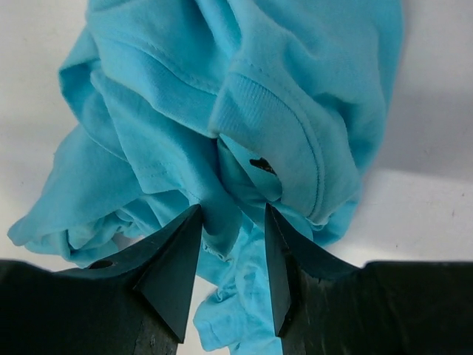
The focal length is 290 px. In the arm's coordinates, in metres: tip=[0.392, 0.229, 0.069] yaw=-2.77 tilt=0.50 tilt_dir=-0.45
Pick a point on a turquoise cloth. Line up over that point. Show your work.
Turquoise cloth: at (182, 90)
Going straight down, the gripper lands at: (232, 212)
Error right in the image: about -0.009 m
Error up in the image: about 0.065 m
Image right, in the arm's axes = (cos(yaw), sin(yaw)) = (cos(-2.77), sin(-2.77)) = (-0.932, -0.363)
Image up, in the arm's axes = (-sin(yaw), cos(yaw)) = (0.363, -0.932)
Move = error right * image right + error up * image up = -0.009 * (-0.932, -0.363) + 0.065 * (0.363, -0.932) = (0.032, -0.057) m
Goal = tip + move = (0.392, 0.229) + (0.032, -0.057) = (0.424, 0.172) m
Length of the move = sqrt(0.032^2 + (-0.057)^2) = 0.065 m
Lined up before the move (within 0.02 m)? 0.065 >= 0.02, so no
